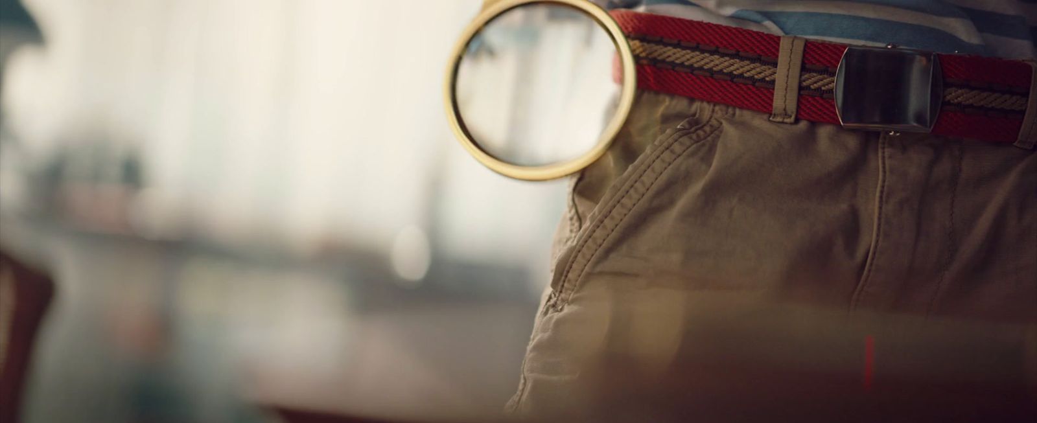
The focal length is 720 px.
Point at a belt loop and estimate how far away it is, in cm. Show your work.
Pixel: (787, 79)
Edges: (782, 122), (792, 36)
Size in the image = √((792 − 782)² + (122 − 36)²) = 87 px
Real size ≈ 4.5 cm
Depth = focal length × real size ÷ size in the image = 720 × 4.5 ÷ 87 = 37.2 cm
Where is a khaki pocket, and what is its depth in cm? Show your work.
Pixel: (620, 196)
Edges: (546, 306), (703, 103)
Size in the image = √((703 − 546)² + (306 − 103)²) = 257 px
Real size ≈ 13.4 cm
Depth = focal length × real size ÷ size in the image = 720 × 13.4 ÷ 257 = 37.5 cm
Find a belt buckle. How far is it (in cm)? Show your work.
Pixel: (888, 89)
Edges: (836, 86), (942, 91)
Size in the image = √((942 − 836)² + (91 − 86)²) = 106 px
Real size ≈ 5.4 cm
Depth = focal length × real size ÷ size in the image = 720 × 5.4 ÷ 106 = 36.7 cm
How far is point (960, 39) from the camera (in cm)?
39.0
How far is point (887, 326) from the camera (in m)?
0.37
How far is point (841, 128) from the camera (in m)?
0.38
